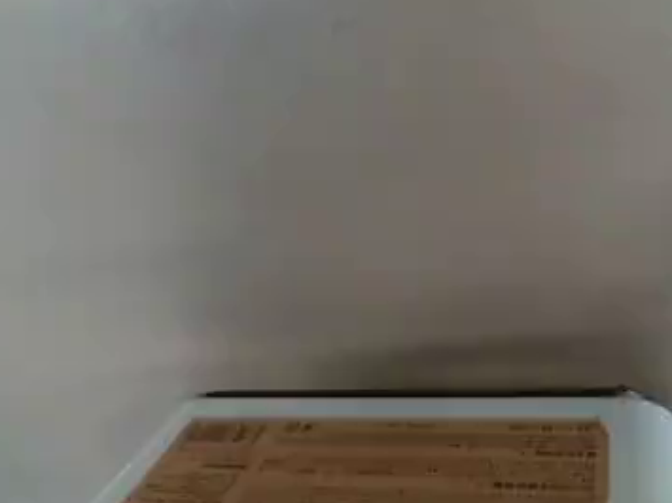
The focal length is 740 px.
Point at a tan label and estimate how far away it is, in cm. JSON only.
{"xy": [512, 485], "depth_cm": 21.9}
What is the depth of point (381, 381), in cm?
28.5
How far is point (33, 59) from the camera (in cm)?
25.8
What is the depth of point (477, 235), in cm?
24.2
